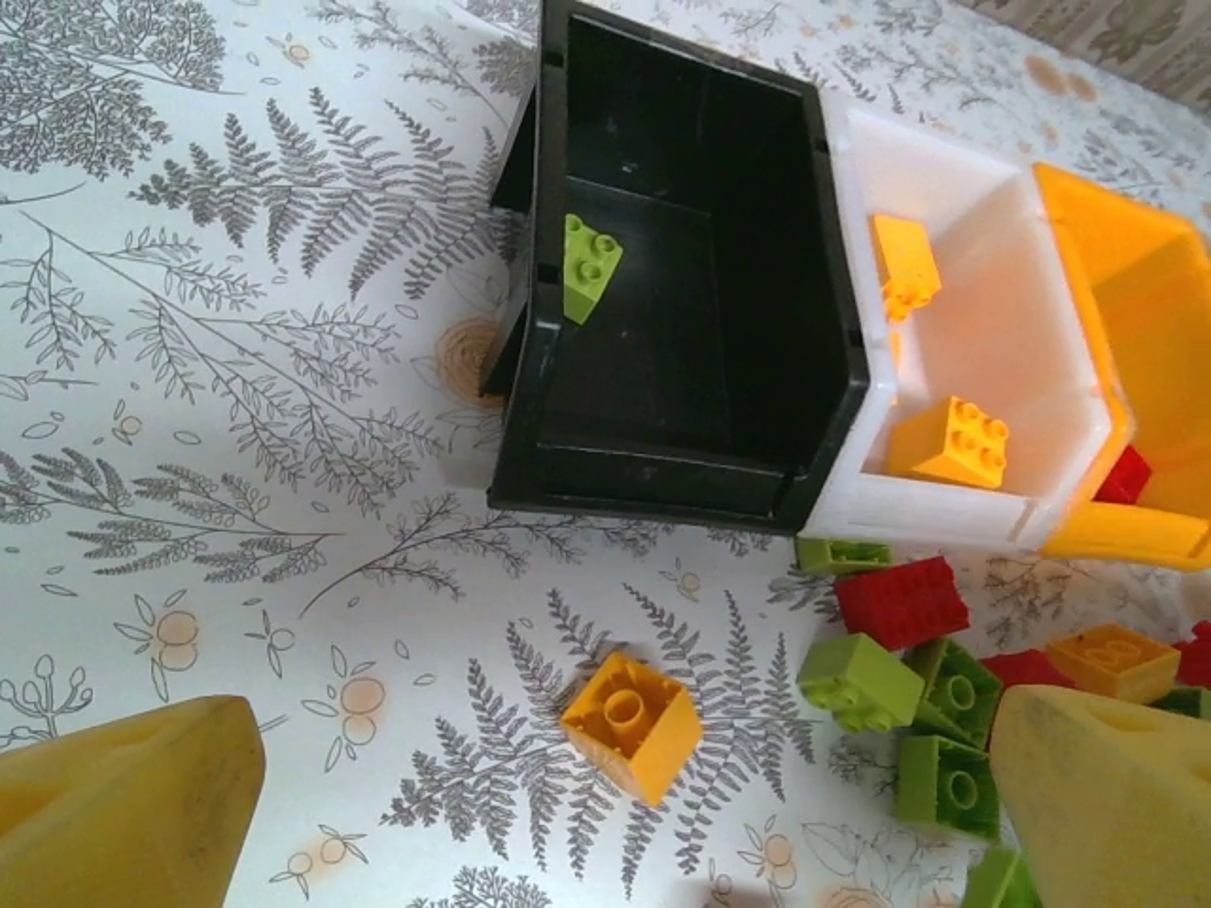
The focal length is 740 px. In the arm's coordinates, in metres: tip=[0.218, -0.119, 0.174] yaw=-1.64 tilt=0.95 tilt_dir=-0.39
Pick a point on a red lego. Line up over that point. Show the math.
Red lego: at (905, 606)
Where the gripper would land: (419, 765)
Offset right in the image: about 0.184 m
Offset up in the image: about 0.059 m
Image right, in the arm's axes = (cos(yaw), sin(yaw)) = (cos(-1.64), sin(-1.64)) = (-0.069, -0.998)
Image up, in the arm's axes = (-sin(yaw), cos(yaw)) = (0.998, -0.069)
Move = offset right * image right + offset up * image up = 0.184 * (-0.069, -0.998) + 0.059 * (0.998, -0.069) = (0.046, -0.188) m
Goal = tip + move = (0.218, -0.119) + (0.046, -0.188) = (0.264, -0.307) m
Length of the move = sqrt(0.046^2 + (-0.188)^2) = 0.194 m
Lined up before moving (within 0.02 m)? 0.194 >= 0.02, so no
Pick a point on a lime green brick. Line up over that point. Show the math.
Lime green brick: at (852, 676)
Where the gripper would land: (419, 765)
Offset right in the image: about 0.143 m
Offset up in the image: about 0.028 m
Image right, in the arm's axes = (cos(yaw), sin(yaw)) = (cos(-1.64), sin(-1.64)) = (-0.069, -0.998)
Image up, in the arm's axes = (-sin(yaw), cos(yaw)) = (0.998, -0.069)
Move = offset right * image right + offset up * image up = 0.143 * (-0.069, -0.998) + 0.028 * (0.998, -0.069) = (0.018, -0.145) m
Goal = tip + move = (0.218, -0.119) + (0.018, -0.145) = (0.236, -0.264) m
Length of the move = sqrt(0.018^2 + (-0.145)^2) = 0.146 m
Lined up before moving (within 0.02 m)? 0.146 >= 0.02, so no
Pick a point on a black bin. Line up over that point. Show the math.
Black bin: at (701, 401)
Where the gripper would land: (419, 765)
Offset right in the image: about 0.104 m
Offset up in the image: about 0.145 m
Image right, in the arm's axes = (cos(yaw), sin(yaw)) = (cos(-1.64), sin(-1.64)) = (-0.069, -0.998)
Image up, in the arm's axes = (-sin(yaw), cos(yaw)) = (0.998, -0.069)
Move = offset right * image right + offset up * image up = 0.104 * (-0.069, -0.998) + 0.145 * (0.998, -0.069) = (0.138, -0.114) m
Goal = tip + move = (0.218, -0.119) + (0.138, -0.114) = (0.356, -0.233) m
Length of the move = sqrt(0.138^2 + (-0.114)^2) = 0.179 m
Lined up before moving (within 0.02 m)? 0.179 >= 0.02, so no
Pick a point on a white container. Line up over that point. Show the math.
White container: at (998, 339)
Where the gripper would land: (419, 765)
Offset right in the image: about 0.237 m
Offset up in the image: about 0.180 m
Image right, in the arm's axes = (cos(yaw), sin(yaw)) = (cos(-1.64), sin(-1.64)) = (-0.069, -0.998)
Image up, in the arm's axes = (-sin(yaw), cos(yaw)) = (0.998, -0.069)
Move = offset right * image right + offset up * image up = 0.237 * (-0.069, -0.998) + 0.180 * (0.998, -0.069) = (0.163, -0.249) m
Goal = tip + move = (0.218, -0.119) + (0.163, -0.249) = (0.381, -0.368) m
Length of the move = sqrt(0.163^2 + (-0.249)^2) = 0.298 m
Lined up before moving (within 0.02 m)? 0.298 >= 0.02, so no
